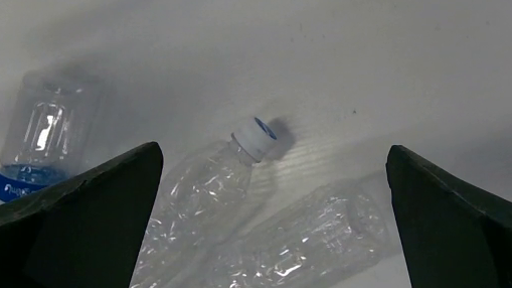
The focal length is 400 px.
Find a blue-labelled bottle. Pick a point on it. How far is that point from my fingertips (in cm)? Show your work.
Where the fingertips would meet: at (272, 154), depth ≈ 14.9 cm
Blue-labelled bottle: at (55, 107), depth ≈ 40.3 cm
Ahead = object depth - fingertip depth = 40.3 - 14.9 = 25.4 cm
Right of the fingertips ≈ -23.3 cm
Down from the fingertips ≈ -1.6 cm
Distance = √(ahead² + right² + down²) = √(25.4² + (-23.3)² + (-1.6)²) = 34.5 cm
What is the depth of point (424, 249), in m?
0.109
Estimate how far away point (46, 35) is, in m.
0.417
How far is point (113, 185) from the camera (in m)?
0.112
